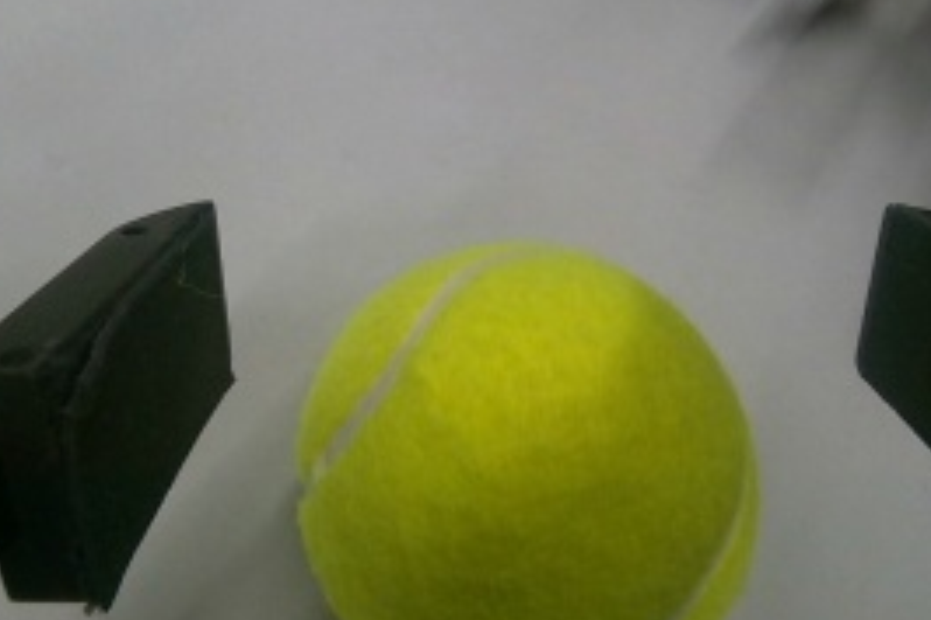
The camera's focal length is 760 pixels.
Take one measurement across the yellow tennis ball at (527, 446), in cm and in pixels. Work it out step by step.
Real span ≈ 5.9 cm
Endpoints: (299, 446), (750, 446)
Apparent span = 750 - 299 = 451 px
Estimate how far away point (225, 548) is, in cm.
12.8
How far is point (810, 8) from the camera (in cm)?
24.4
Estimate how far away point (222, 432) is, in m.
0.14
